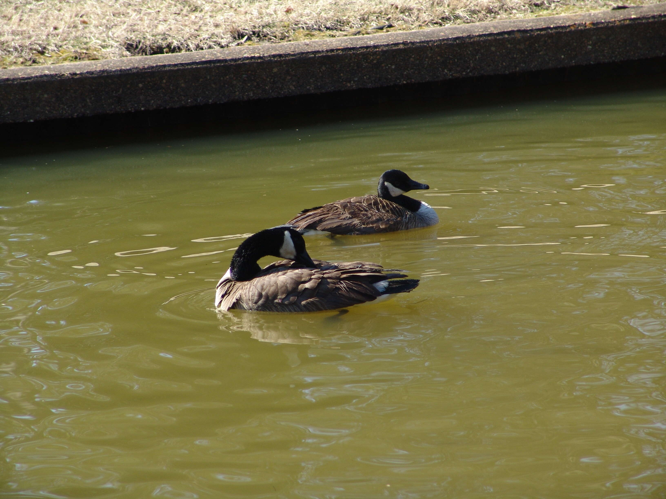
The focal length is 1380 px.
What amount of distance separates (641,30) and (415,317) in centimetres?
1263

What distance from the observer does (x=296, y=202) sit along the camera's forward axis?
50.0 ft

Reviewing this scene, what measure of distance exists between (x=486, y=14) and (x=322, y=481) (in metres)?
19.0

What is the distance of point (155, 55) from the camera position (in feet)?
66.8

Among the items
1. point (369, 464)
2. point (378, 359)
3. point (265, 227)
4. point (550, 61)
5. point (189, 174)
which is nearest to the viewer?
point (369, 464)

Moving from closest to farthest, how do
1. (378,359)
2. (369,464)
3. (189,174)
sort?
(369,464)
(378,359)
(189,174)

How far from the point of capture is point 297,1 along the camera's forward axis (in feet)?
81.9

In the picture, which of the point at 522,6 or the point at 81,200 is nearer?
the point at 81,200

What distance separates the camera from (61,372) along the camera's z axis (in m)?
8.68

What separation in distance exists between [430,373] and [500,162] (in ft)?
29.3

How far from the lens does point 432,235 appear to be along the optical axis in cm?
1352

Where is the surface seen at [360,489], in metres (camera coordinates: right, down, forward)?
(0.12, 1.10, 6.29)

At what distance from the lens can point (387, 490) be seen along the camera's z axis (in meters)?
6.23

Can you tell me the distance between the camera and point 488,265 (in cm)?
1145

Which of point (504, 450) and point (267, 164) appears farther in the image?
point (267, 164)

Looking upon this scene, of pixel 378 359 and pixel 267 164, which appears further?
pixel 267 164

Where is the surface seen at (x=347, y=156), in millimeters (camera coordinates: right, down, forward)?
(197, -1216, 18062)

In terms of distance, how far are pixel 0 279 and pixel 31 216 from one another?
322cm

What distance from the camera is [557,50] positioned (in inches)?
830

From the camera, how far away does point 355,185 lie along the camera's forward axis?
16312 millimetres

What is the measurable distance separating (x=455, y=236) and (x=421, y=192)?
2990mm

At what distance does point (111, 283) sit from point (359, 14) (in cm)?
1336

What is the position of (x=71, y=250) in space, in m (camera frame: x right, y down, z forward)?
(-2.45, 0.01, 12.89)
